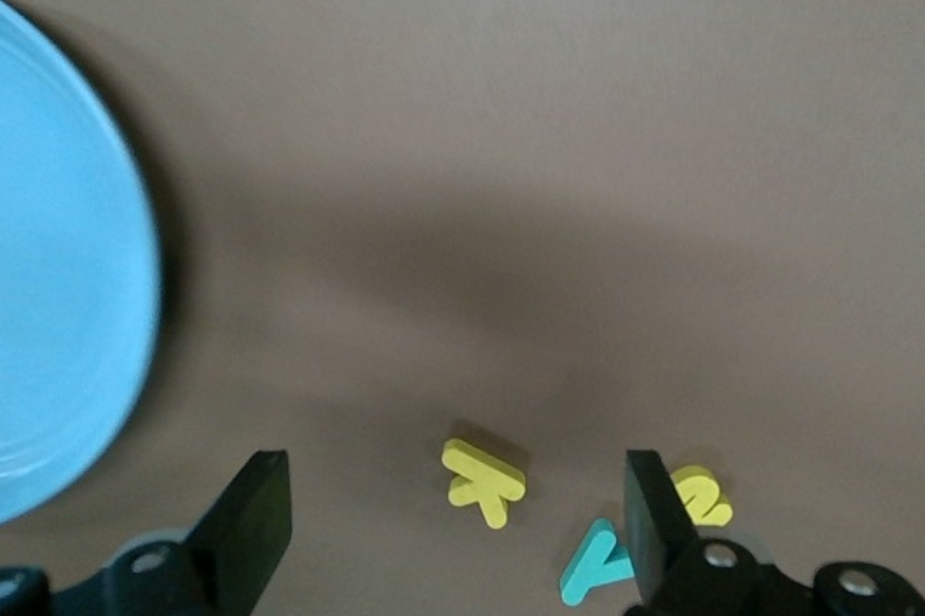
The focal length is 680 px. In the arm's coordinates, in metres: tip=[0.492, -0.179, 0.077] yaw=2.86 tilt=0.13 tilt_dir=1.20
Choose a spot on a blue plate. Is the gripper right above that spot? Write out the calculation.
Blue plate: at (46, 232)
Going straight down, the gripper lands at: (473, 340)
Gap right in the image ≈ -0.148 m
Gap up in the image ≈ 0.044 m
Image right, in the arm's axes = (cos(yaw), sin(yaw)) = (cos(2.86), sin(2.86)) = (-0.961, 0.278)
Image up, in the arm's axes = (-sin(yaw), cos(yaw)) = (-0.278, -0.961)
Move = gap right × image right + gap up × image up = -0.148 × (-0.961, 0.278) + 0.044 × (-0.278, -0.961) = (0.130, -0.083) m
New position = tip + move = (0.492, -0.179) + (0.130, -0.083) = (0.622, -0.262) m
Distance to move = √(0.130² + (-0.083)²) = 0.154 m
Lined up (within 0.02 m)? 0.154 ≥ 0.02, so no
